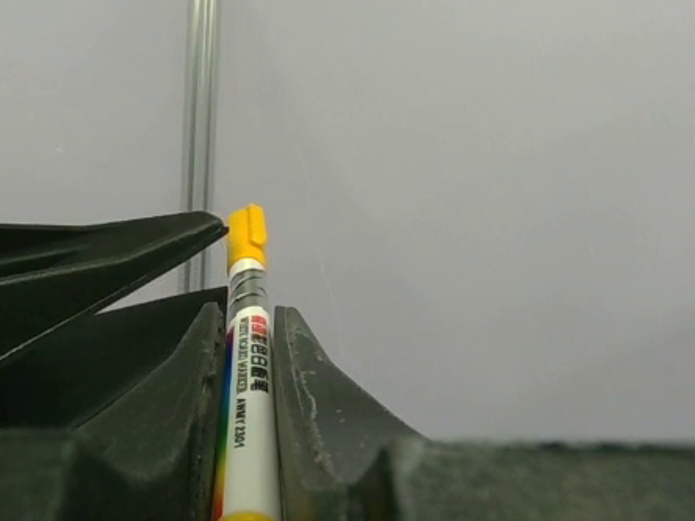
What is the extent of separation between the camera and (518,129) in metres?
0.704

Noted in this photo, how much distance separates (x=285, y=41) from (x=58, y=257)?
699mm

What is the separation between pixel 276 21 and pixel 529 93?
1.064 ft

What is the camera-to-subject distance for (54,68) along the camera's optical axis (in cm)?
68.7

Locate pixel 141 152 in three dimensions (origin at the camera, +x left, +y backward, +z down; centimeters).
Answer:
(24.9, -79.1, -13.1)

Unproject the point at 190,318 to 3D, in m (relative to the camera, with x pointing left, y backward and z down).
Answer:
(0.044, -0.186, 0.016)

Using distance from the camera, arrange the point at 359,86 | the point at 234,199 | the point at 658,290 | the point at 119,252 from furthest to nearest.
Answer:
the point at 234,199 → the point at 359,86 → the point at 658,290 → the point at 119,252

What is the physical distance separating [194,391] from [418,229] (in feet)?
2.188

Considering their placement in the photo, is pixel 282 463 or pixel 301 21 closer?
pixel 282 463

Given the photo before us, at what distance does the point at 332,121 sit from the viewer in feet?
2.610

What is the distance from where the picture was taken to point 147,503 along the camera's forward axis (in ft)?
0.152

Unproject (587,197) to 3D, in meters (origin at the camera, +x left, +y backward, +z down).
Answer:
(-0.226, -0.679, -0.060)

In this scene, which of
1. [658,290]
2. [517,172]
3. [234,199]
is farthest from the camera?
[234,199]

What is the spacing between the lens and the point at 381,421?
8.8 centimetres

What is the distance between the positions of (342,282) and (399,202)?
0.115 meters

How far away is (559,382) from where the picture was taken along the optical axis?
69.7 cm

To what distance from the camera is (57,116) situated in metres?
0.690

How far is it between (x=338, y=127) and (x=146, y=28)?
26.7cm

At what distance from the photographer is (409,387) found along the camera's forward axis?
0.764 metres

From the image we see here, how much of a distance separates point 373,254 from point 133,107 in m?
0.333

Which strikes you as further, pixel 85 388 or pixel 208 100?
pixel 208 100

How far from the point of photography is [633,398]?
0.669m

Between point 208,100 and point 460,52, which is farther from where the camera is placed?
point 208,100
